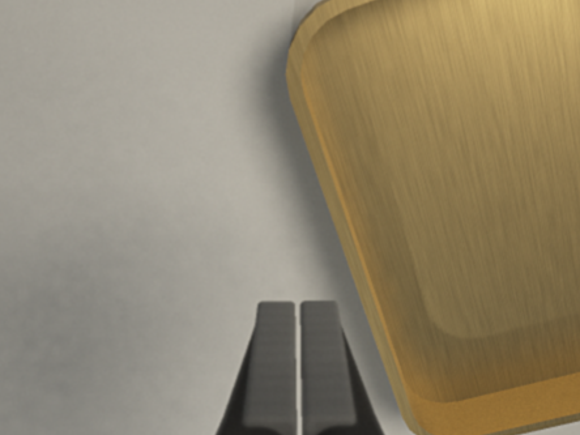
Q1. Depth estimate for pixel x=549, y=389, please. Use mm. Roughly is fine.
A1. approximately 205 mm

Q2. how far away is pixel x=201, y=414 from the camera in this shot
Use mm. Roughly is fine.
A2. approximately 227 mm

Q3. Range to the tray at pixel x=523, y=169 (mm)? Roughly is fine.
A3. approximately 171 mm

